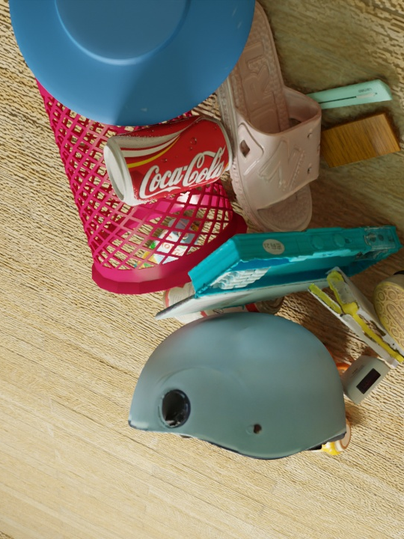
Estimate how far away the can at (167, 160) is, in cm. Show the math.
Edges: (108, 175), (230, 144)
Real span across the view ≈ 11.5 cm
Span in the image = sqrt((230 - 108)^2 + (175 - 144)^2) = 126 px
Focal length ≈ 690 px
Depth = focal length * real span / span in the image = 690 * 11.5 / 126 = 63.0 cm
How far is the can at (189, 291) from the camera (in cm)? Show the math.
Edges: (169, 316), (281, 304)
Real span across the view ≈ 14.9 cm
Span in the image = sqrt((281 - 169)^2 + (316 - 304)^2) = 113 px
Depth = focal length * real span / span in the image = 690 * 14.9 / 113 = 91.0 cm
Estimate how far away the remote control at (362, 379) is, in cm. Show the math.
Edges: (381, 360), (346, 396)
Real span across the view ≈ 6.4 cm
Span in the image = sqrt((381 - 346)^2 + (396 - 360)^2) = 50 px
Depth = focal length * real span / span in the image = 690 * 6.4 / 50 = 88.3 cm
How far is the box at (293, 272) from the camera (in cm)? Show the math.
Edges: (155, 318), (401, 245)
Real span across the view ≈ 27.8 cm
Span in the image = sqrt((401 - 155)^2 + (318 - 245)^2) = 257 px
Depth = focal length * real span / span in the image = 690 * 27.8 / 257 = 74.6 cm
